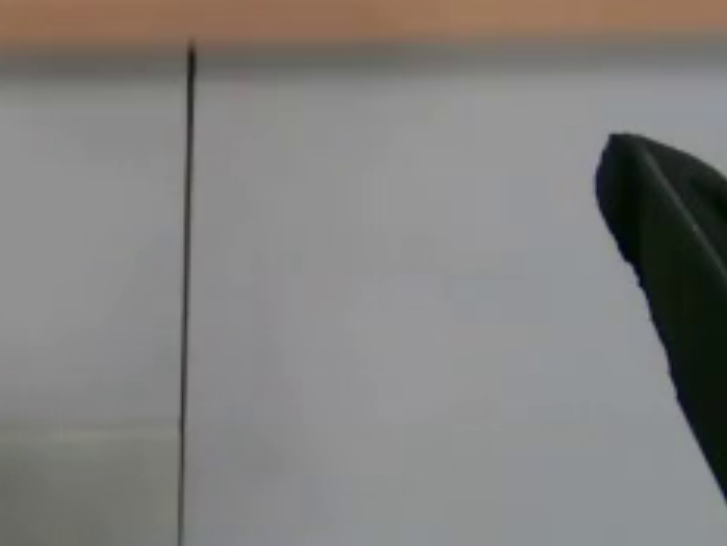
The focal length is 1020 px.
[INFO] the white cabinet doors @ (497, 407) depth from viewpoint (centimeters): 58
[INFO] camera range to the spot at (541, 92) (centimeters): 39
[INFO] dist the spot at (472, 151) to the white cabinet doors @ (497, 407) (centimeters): 21
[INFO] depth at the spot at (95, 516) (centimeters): 59
